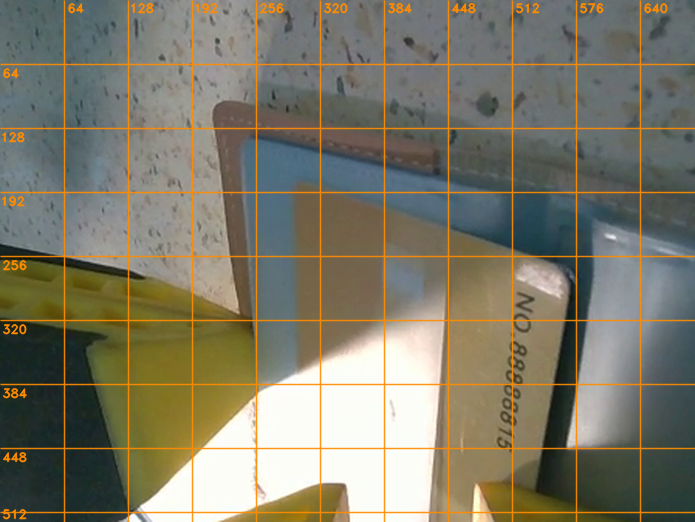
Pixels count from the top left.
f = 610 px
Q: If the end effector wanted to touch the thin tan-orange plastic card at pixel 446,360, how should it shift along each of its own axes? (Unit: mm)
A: 5 millimetres right, 21 millimetres up and 11 millimetres forward
